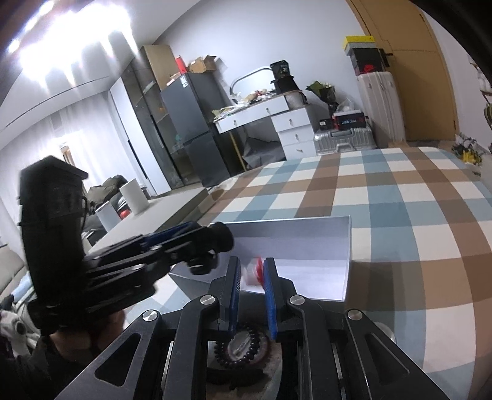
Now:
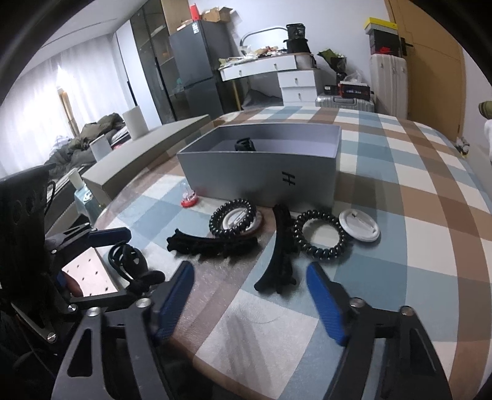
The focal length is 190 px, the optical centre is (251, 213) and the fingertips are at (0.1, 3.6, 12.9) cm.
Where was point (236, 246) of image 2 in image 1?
[242, 381]
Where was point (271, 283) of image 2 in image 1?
out of view
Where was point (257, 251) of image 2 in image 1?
[263, 383]
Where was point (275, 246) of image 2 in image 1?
[282, 377]
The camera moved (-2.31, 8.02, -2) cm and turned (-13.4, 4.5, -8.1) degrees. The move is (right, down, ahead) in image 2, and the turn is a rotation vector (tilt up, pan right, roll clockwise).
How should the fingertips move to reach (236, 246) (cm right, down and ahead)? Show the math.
Match in image 1: (242, 381)
Lens distortion: too large to triangulate
Estimated depth ≈ 16.2 cm
Right of the camera = (x − centre x) × depth / focal length = (236 − 251) × 16.2 / 190 = -1.3 cm
Down from the camera = (y − centre y) × depth / focal length = (246 − 213) × 16.2 / 190 = 2.8 cm
From the fingertips = (right, down, depth) − fingertips = (-1.3, 2.8, 16.2) − (0.1, 3.6, 12.9) = (-1.4, -0.8, 3.3) cm
Is that point where the fingertips would close? no
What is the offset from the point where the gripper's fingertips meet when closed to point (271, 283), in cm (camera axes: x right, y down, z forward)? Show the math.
Match in image 1: out of view, so can't triangulate
Estimated depth ≈ 13.2 cm
Right of the camera ≈ 1.5 cm
Down from the camera ≈ 5.1 cm
From the fingertips = (right, down, depth) − fingertips = (1.5, 5.1, 13.2) − (0.1, 3.6, 12.9) = (1.4, 1.5, 0.3) cm
Is that point where the fingertips would close? maybe
